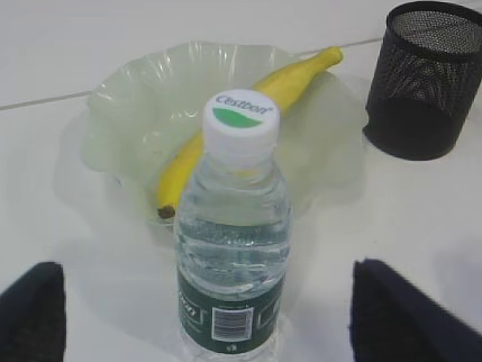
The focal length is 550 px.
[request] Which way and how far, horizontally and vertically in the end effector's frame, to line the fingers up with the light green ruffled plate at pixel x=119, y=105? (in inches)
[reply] Left 2.7 inches, down 2.0 inches.
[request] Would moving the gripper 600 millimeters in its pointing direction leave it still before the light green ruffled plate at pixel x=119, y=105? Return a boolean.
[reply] False
